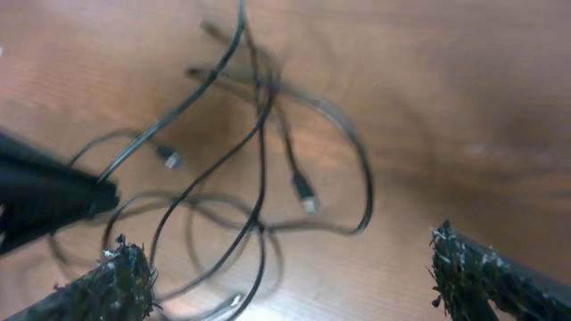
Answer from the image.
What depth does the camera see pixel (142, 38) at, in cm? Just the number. 45.3
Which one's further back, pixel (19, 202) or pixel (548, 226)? pixel (548, 226)
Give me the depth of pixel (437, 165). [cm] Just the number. 28.4
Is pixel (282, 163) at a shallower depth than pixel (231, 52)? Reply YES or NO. YES
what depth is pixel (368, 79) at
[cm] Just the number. 33.4
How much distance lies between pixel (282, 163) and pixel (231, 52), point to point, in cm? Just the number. 18.4
